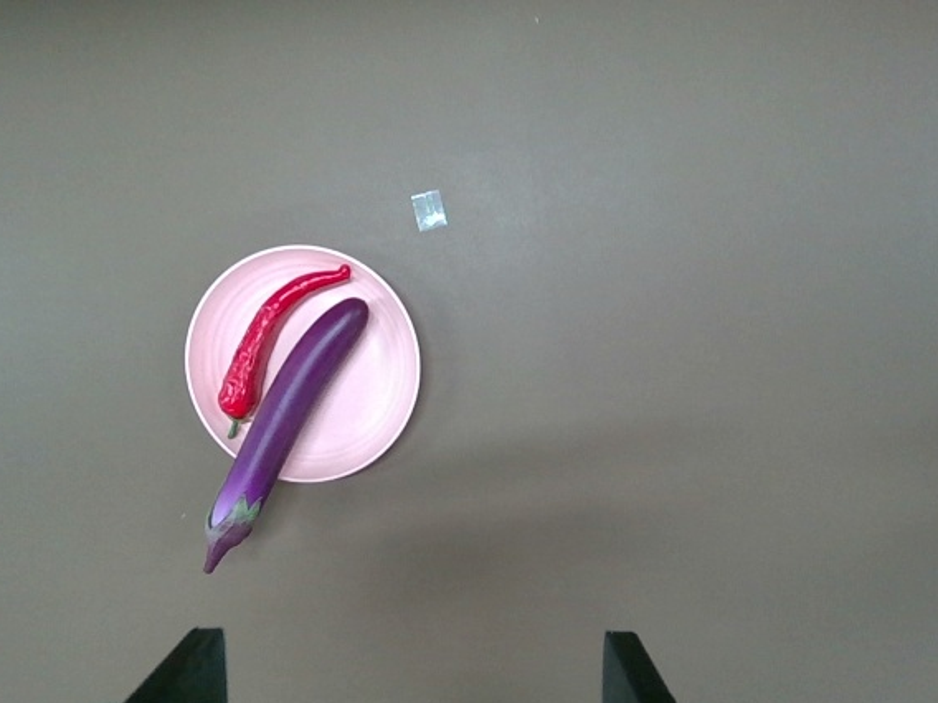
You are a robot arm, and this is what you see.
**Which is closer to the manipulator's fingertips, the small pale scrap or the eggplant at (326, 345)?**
eggplant

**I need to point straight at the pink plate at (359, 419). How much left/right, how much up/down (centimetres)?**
7.6 left / 1.3 up

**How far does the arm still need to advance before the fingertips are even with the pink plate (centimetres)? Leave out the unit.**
39.5

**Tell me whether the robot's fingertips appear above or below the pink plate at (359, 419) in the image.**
below

